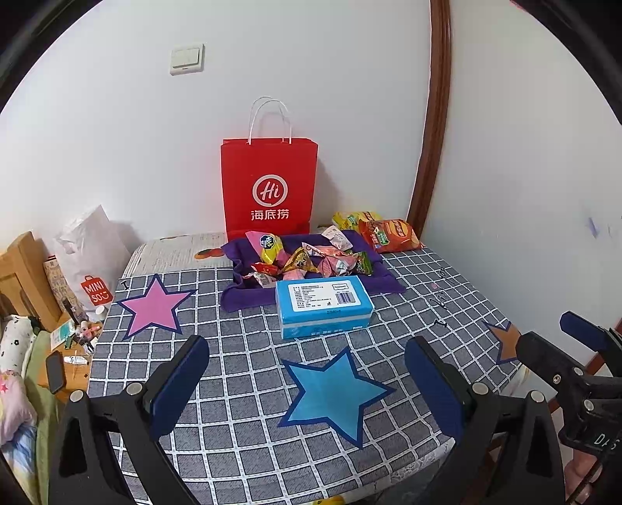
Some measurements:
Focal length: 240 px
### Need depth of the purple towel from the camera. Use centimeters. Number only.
42.8

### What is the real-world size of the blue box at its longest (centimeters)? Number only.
15.9

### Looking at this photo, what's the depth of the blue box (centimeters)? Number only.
38.7

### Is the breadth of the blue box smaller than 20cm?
yes

